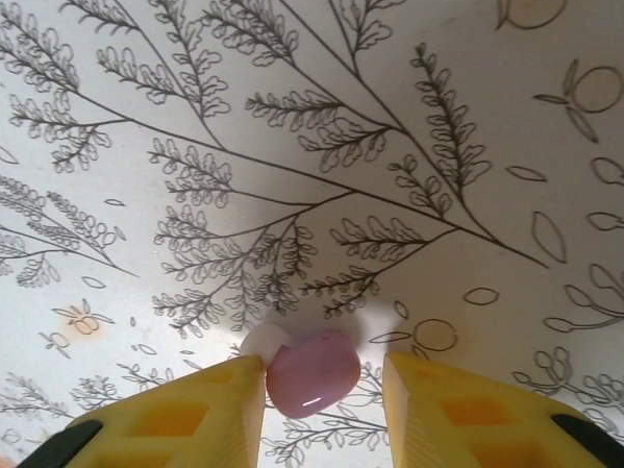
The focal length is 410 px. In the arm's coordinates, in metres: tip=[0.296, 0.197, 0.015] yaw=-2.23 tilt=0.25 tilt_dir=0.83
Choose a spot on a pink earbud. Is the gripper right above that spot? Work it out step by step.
Pink earbud: at (310, 374)
Where the gripper would land: (323, 372)
Gap right in the picture ≈ -0.003 m
Gap up in the picture ≈ 0.002 m
Picture right, in the arm's axes = (cos(yaw), sin(yaw)) = (cos(-2.23), sin(-2.23)) = (-0.612, -0.790)
Picture up, in the arm's axes = (-sin(yaw), cos(yaw)) = (0.790, -0.612)
Move = gap right × picture right + gap up × picture up = -0.003 × (-0.612, -0.790) + 0.002 × (0.790, -0.612) = (0.003, 0.001) m
New position = tip + move = (0.296, 0.197) + (0.003, 0.001) = (0.299, 0.198) m
Distance to move = √(0.003² + 0.001²) = 0.003 m
Lined up (within 0.02 m)? 0.003 < 0.02, so yes
